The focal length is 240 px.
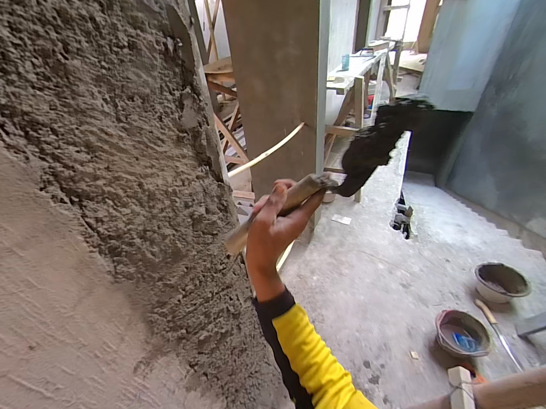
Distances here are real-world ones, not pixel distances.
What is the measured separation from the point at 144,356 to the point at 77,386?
0.468ft

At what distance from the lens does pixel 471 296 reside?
5.368 ft

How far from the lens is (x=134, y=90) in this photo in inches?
16.65

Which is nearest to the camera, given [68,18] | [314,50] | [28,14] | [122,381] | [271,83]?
[28,14]

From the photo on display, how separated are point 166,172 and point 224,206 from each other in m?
0.235

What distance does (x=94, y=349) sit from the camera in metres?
0.459

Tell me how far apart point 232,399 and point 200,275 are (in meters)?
0.826

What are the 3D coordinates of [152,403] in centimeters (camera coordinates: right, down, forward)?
(-32.0, 53.0, 63.9)

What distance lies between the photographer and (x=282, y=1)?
3.489 feet

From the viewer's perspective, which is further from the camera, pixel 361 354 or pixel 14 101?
pixel 361 354

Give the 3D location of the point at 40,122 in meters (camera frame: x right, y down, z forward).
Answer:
(-0.316, -0.112, 0.326)

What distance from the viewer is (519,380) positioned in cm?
117.0

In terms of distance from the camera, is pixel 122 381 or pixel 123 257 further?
pixel 122 381

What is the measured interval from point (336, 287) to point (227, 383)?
0.917 metres

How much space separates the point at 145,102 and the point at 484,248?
9.217 feet

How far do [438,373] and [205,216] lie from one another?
5.023 feet

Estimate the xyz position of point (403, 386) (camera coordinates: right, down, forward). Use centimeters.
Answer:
(67.1, 93.7, 123.7)

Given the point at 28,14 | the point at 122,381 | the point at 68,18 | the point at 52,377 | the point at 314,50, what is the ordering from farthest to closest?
the point at 314,50 → the point at 122,381 → the point at 52,377 → the point at 68,18 → the point at 28,14

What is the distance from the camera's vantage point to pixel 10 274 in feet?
1.075

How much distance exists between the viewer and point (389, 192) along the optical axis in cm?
225.3

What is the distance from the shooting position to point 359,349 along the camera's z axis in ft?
4.471

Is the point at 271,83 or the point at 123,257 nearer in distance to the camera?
the point at 123,257

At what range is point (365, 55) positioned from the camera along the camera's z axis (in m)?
2.042
